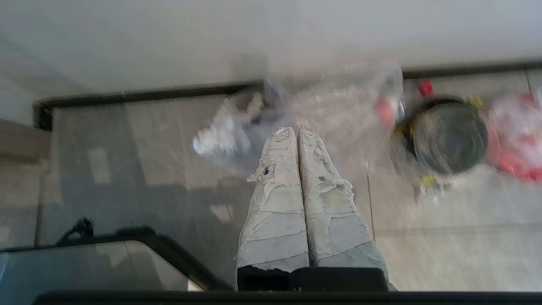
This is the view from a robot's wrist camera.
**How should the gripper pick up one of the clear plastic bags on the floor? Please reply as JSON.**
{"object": "clear plastic bag", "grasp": "pinch a gathered fold near the top", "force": "gentle but firm", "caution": "lift slowly so the thin plastic doesn't tear or spill its contents"}

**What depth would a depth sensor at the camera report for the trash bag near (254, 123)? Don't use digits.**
Sixty centimetres.

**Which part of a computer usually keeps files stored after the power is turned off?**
The storage drive (SSD or hard disk)

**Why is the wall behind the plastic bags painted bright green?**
It isn't green; the wall is white or pale grey.

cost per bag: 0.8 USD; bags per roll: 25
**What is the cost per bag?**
0.8 USD

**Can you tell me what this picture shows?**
A worn, pale two-fingered gripper points over a grey tiled floor, where clear plastic bags and a dark round object lie along a white wall.

